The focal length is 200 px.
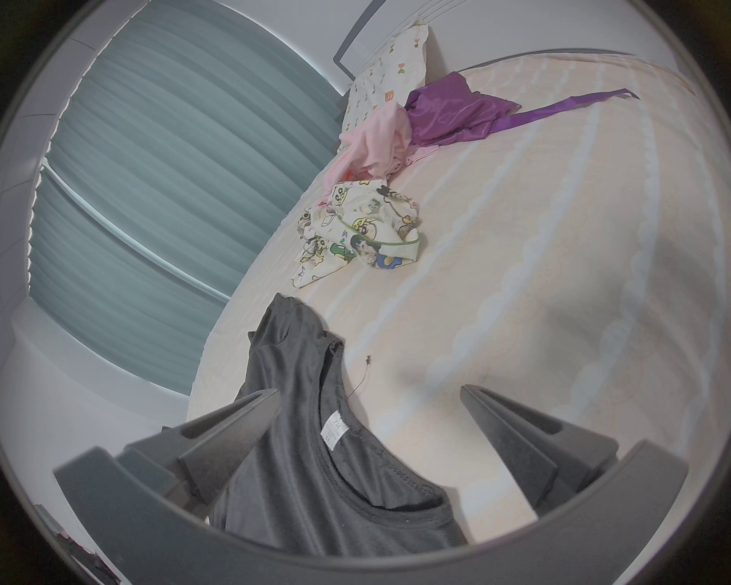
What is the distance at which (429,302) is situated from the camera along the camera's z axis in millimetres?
163

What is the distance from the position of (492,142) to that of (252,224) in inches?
59.47

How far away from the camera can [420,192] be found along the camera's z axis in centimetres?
25.3

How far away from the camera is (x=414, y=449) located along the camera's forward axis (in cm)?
11.0

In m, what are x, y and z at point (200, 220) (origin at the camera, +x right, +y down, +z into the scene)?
(-1.176, -0.514, 1.104)

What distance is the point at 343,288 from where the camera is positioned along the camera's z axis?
261 mm

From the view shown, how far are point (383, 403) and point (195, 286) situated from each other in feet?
5.836

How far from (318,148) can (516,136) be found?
1.455 metres

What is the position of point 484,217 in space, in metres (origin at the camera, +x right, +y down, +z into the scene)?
(0.113, -0.071, 0.162)

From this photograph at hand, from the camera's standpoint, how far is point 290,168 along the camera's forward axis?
121.3 centimetres

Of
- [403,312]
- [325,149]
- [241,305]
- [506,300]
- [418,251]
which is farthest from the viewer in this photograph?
[325,149]

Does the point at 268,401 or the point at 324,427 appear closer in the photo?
the point at 268,401

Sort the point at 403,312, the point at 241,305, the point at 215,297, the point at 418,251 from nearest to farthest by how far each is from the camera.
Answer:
the point at 403,312 < the point at 418,251 < the point at 241,305 < the point at 215,297

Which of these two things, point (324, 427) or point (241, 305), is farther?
point (241, 305)

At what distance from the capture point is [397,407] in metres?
0.135

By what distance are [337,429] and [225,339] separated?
75.5 cm

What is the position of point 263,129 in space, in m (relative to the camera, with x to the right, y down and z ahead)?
(-0.686, -1.100, 1.001)

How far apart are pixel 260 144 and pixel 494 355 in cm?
161.1

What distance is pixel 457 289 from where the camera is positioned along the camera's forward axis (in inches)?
5.93

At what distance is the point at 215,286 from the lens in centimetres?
136.7

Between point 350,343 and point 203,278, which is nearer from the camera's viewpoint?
point 350,343

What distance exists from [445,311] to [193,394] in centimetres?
130.4

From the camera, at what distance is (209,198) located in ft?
3.512
